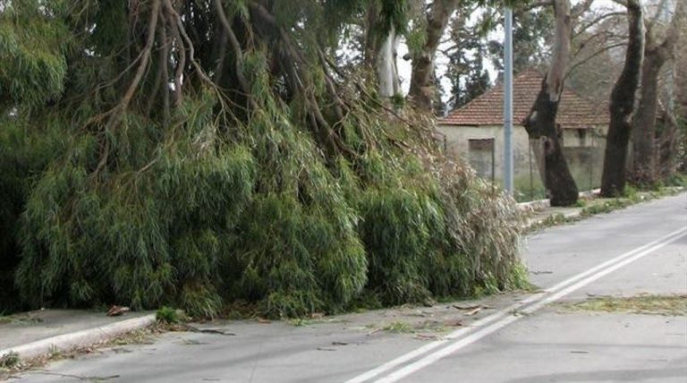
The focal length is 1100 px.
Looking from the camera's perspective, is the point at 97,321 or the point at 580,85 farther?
the point at 580,85

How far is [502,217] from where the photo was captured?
14.8 metres

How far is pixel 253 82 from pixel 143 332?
3767 millimetres

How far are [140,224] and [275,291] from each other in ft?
5.69

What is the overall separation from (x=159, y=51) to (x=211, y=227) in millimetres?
2712

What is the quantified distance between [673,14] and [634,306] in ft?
100

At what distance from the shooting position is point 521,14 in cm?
4234

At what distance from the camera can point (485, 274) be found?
575 inches

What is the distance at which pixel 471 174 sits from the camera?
587 inches

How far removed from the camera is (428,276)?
552 inches

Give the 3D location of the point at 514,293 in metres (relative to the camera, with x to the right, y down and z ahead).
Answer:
(2.31, 1.38, 14.82)

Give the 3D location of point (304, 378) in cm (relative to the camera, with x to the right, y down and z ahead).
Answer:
(-33, 159, 938)

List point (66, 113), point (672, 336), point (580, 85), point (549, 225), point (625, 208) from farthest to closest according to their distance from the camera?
point (580, 85) > point (625, 208) > point (549, 225) > point (66, 113) > point (672, 336)

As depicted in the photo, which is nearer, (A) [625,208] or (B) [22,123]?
(B) [22,123]

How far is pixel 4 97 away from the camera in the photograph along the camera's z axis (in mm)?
12773

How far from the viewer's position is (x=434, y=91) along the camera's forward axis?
26797 millimetres

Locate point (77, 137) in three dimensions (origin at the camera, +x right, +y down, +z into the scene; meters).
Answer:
(-3.19, -0.65, 13.16)

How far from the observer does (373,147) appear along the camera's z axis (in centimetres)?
1449

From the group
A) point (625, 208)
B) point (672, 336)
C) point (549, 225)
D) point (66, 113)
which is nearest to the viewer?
point (672, 336)

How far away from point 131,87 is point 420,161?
154 inches

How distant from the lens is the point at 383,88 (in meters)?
20.9

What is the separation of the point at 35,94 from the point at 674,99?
50404 mm

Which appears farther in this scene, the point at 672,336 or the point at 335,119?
the point at 335,119
